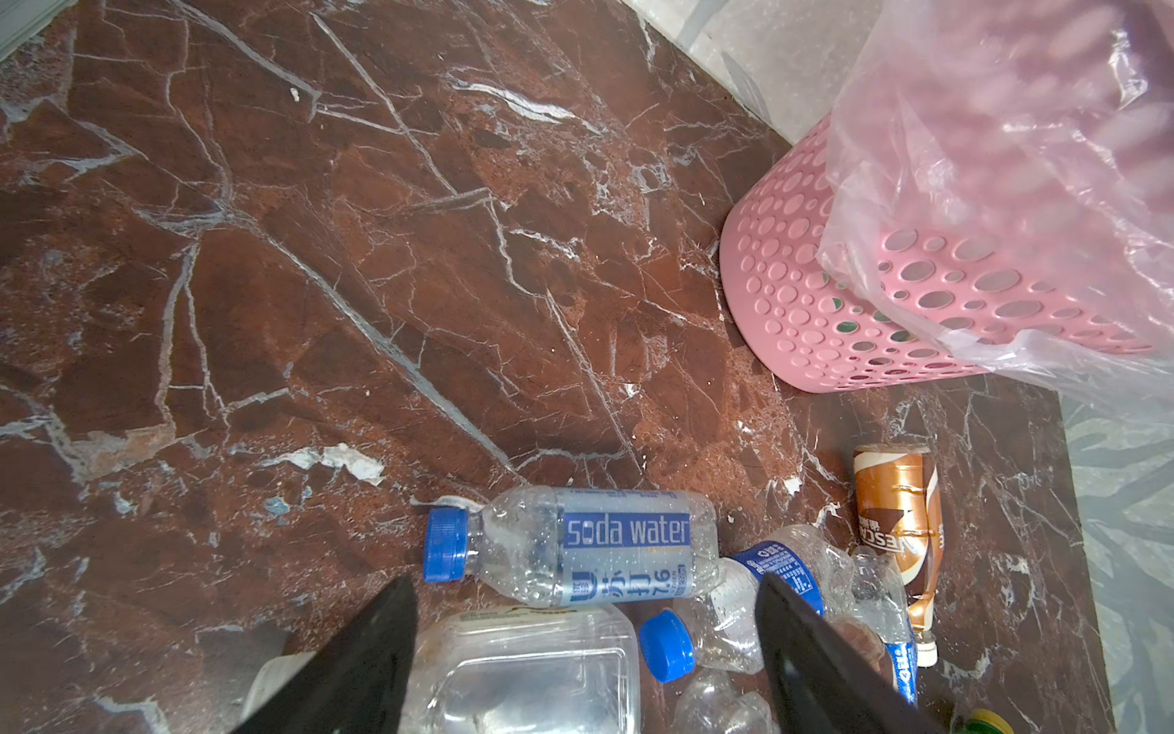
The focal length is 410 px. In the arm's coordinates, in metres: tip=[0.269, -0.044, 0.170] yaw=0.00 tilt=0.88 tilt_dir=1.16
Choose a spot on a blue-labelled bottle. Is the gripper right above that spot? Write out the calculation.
Blue-labelled bottle: pixel (560, 546)
Going straight down, the gripper lands at: (468, 555)
Gap right in the picture ≈ 0.041 m
Gap up in the picture ≈ 0.004 m
Picture right, in the arm's axes = (cos(yaw), sin(yaw)) = (cos(0.00), sin(0.00)) = (1.000, 0.000)
Picture up, in the arm's axes = (-sin(yaw), cos(yaw)) = (0.000, 1.000)
Move = gap right * picture right + gap up * picture up = 0.041 * (1.000, 0.000) + 0.004 * (0.000, 1.000) = (0.041, 0.004) m
Goal = tip + move = (0.269, -0.044) + (0.041, 0.004) = (0.310, -0.040) m
Length of the move = sqrt(0.041^2 + 0.004^2) = 0.041 m
Lined up (within 0.02 m)? 0.041 >= 0.02, so no
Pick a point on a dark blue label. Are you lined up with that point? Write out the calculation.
Dark blue label: pixel (593, 528)
Going straight down, the gripper lands at: (468, 555)
Gap right in the picture ≈ 0.059 m
Gap up in the picture ≈ 0.011 m
Picture right, in the arm's axes = (cos(yaw), sin(yaw)) = (cos(0.00), sin(0.00)) = (1.000, 0.000)
Picture up, in the arm's axes = (-sin(yaw), cos(yaw)) = (0.000, 1.000)
Move = gap right * picture right + gap up * picture up = 0.059 * (1.000, 0.000) + 0.011 * (0.000, 1.000) = (0.059, 0.011) m
Goal = tip + move = (0.269, -0.044) + (0.059, 0.011) = (0.328, -0.033) m
Length of the move = sqrt(0.059^2 + 0.011^2) = 0.060 m
Lined up (within 0.02 m)? 0.060 >= 0.02, so no
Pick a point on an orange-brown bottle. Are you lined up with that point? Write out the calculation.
Orange-brown bottle: pixel (899, 500)
Going straight down, the gripper lands at: (468, 555)
Gap right in the picture ≈ 0.343 m
Gap up in the picture ≈ 0.026 m
Picture right, in the arm's axes = (cos(yaw), sin(yaw)) = (cos(0.00), sin(0.00)) = (1.000, 0.000)
Picture up, in the arm's axes = (-sin(yaw), cos(yaw)) = (0.000, 1.000)
Move = gap right * picture right + gap up * picture up = 0.343 * (1.000, 0.000) + 0.026 * (0.000, 1.000) = (0.343, 0.026) m
Goal = tip + move = (0.269, -0.044) + (0.343, 0.026) = (0.612, -0.018) m
Length of the move = sqrt(0.343^2 + 0.026^2) = 0.344 m
Lined up (within 0.02 m)? 0.344 >= 0.02, so no
